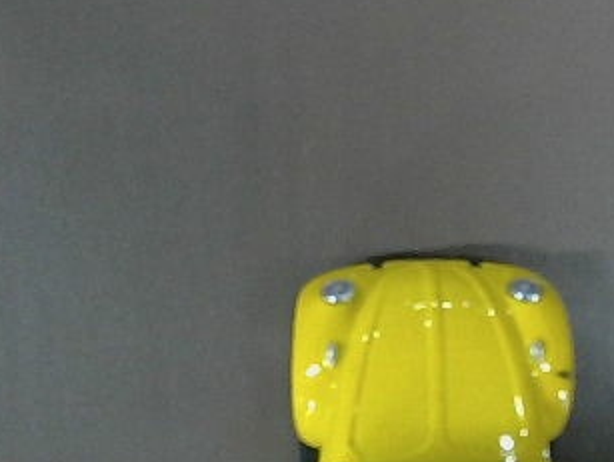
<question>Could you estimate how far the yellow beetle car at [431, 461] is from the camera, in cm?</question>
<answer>13.8 centimetres</answer>
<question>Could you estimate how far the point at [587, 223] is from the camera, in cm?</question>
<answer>17.1 centimetres</answer>
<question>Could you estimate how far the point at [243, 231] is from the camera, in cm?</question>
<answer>17.5 centimetres</answer>
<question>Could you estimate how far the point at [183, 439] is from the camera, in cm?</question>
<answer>17.7 centimetres</answer>
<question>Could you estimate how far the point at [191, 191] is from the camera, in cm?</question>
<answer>17.5 centimetres</answer>
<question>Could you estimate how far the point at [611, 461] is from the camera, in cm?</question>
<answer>17.2 centimetres</answer>
